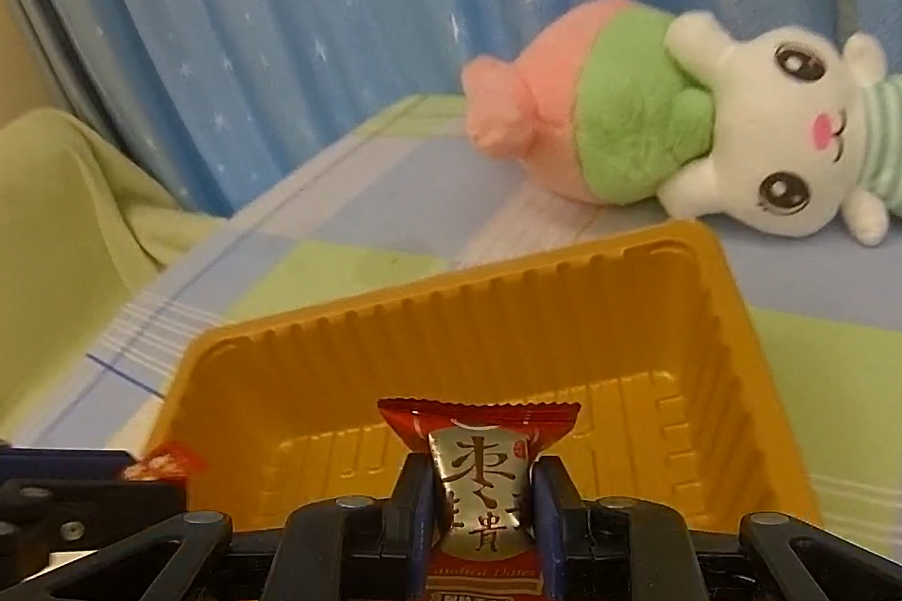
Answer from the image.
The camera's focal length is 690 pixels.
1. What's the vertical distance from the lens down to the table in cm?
The lens's height over the table is 24.7 cm.
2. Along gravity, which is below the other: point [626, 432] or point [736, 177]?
Of point [626, 432] and point [736, 177], point [626, 432] is lower.
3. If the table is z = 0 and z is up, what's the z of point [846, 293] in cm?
Relative to the table, the height of point [846, 293] is 0.0 cm.
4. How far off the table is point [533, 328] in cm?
Measured up from the table, point [533, 328] is at 4.1 cm.
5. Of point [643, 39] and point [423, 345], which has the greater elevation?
Of point [643, 39] and point [423, 345], point [643, 39] is higher.
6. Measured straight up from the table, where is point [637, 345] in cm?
Measured up from the table, point [637, 345] is at 2.3 cm.
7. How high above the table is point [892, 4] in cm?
Measured up from the table, point [892, 4] is at 8.0 cm.
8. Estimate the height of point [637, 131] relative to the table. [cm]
Relative to the table, the height of point [637, 131] is 7.2 cm.
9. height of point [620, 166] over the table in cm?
Point [620, 166] is 5.4 cm above the table.
